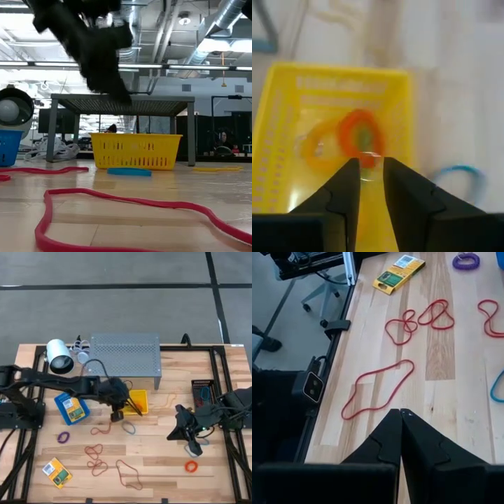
Going 1.5 in along the direction the fingers point: short of the yellow bin at pixel (285,105) still?
Answer: yes
How far to the left or right of where the gripper is pointing is the yellow bin at pixel (285,105) (inches)?
Answer: 2.7 in to the left
From the wrist camera's point of view, how high or low is the yellow bin at pixel (285,105) relative to the gripper's aim (inches)?
Answer: 0.3 in up
